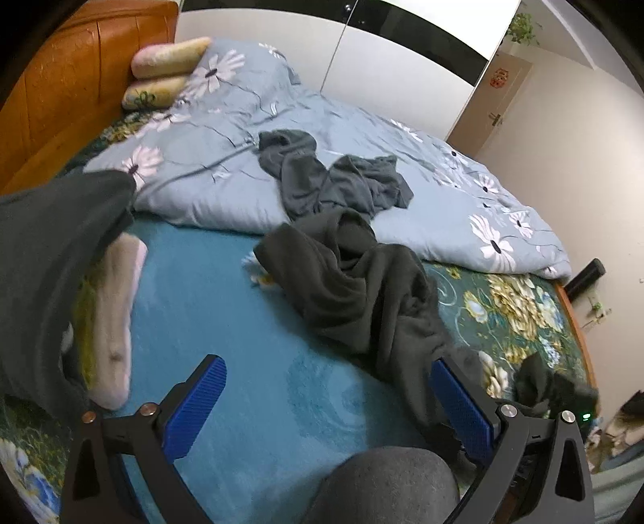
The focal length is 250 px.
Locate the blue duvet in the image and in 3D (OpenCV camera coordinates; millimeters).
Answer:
[442, 210], at (322, -196, 602)

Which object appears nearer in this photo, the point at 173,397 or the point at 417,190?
the point at 173,397

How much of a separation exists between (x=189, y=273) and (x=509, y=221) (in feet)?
3.392

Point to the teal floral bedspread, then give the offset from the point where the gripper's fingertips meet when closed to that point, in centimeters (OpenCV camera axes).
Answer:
(241, 331), offset (-11.5, 3.3, 19.1)

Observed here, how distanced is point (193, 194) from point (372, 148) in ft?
2.090

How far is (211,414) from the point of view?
0.244 meters

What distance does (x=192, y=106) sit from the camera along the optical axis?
51.7 centimetres

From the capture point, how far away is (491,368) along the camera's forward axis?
393 mm

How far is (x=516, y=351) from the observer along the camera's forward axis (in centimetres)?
44.0

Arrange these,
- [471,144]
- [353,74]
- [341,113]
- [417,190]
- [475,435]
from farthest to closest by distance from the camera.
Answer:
[471,144] > [353,74] > [341,113] > [417,190] > [475,435]

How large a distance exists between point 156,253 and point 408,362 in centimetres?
42.3

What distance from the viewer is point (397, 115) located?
54.06 inches

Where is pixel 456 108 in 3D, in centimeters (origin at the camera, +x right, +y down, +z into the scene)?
(96.4, -127.5, 128.7)

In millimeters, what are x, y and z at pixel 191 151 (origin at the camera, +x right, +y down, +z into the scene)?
(-281, -272, 408)

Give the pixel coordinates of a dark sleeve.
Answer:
[44, 258]

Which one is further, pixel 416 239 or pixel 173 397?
pixel 416 239

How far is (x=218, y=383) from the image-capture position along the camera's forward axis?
0.099 meters

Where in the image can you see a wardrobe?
(362, 69)

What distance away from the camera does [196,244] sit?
0.377 meters

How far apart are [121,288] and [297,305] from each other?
23.8 cm

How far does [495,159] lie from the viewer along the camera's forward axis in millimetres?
2100
